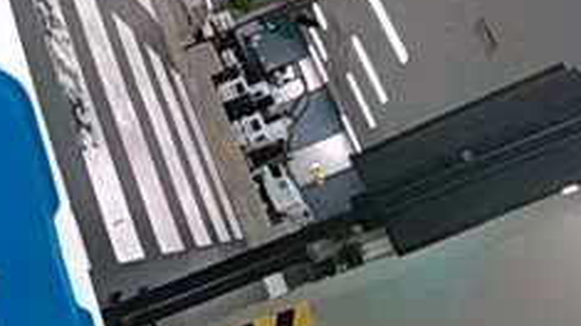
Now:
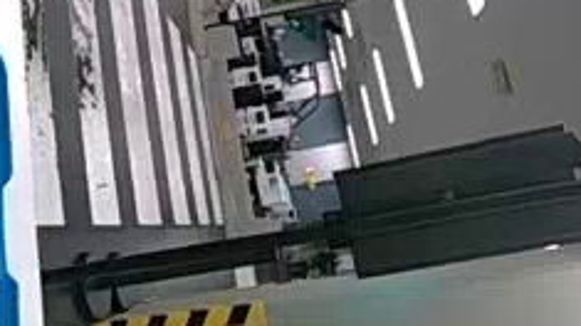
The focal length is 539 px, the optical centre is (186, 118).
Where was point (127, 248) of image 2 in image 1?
[156, 279]
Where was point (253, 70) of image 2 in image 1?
[239, 81]
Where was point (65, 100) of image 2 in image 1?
[65, 144]
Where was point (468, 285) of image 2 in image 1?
[504, 241]
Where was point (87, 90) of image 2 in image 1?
[85, 130]
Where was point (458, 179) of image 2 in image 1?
[473, 136]
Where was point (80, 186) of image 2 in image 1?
[98, 227]
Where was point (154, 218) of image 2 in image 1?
[176, 244]
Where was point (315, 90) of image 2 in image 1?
[303, 87]
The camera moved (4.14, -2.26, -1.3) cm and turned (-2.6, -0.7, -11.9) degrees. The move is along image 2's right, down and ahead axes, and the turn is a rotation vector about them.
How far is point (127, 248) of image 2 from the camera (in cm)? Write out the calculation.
Same point in image 1: (156, 279)
Lens distortion: small
Corrected for the turn = (156, 279) rotated by (2.6, 0.7, 11.9) degrees = (133, 244)
Parallax in x = 133 − 127 = 6 px, too small to triangulate
Estimated depth ≈ 317.6 cm
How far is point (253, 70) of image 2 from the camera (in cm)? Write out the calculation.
Same point in image 1: (239, 81)
Lens distortion: small
Corrected for the turn = (239, 81) rotated by (2.6, 0.7, 11.9) degrees = (255, 69)
Parallax in x = 255 − 253 = 2 px, too small to triangulate
Estimated depth ≈ 869.2 cm
